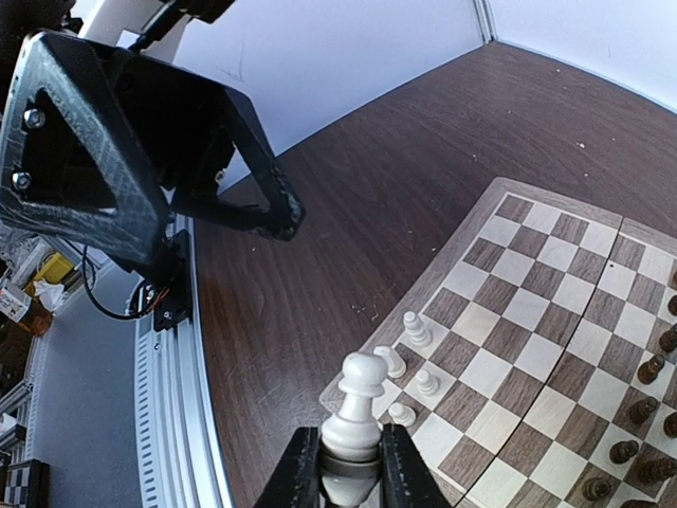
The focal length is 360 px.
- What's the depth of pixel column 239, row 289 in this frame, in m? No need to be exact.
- 0.44 m
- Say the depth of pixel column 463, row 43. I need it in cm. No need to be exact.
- 65 cm
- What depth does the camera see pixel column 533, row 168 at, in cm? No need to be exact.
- 37 cm
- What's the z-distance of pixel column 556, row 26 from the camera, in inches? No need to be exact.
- 19 in
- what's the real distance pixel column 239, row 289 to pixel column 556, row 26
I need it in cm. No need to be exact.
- 68 cm
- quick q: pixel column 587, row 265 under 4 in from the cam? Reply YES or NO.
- NO
